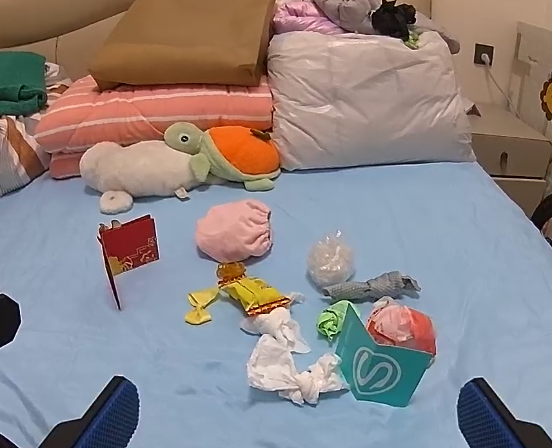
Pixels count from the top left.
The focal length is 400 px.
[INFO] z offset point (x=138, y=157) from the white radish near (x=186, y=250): Can't see any white radish.
[INFO] white tissue (x, y): (x=283, y=370)
[INFO] teal card position in the image: (x=383, y=370)
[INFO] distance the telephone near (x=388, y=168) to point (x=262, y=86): Not in the image.
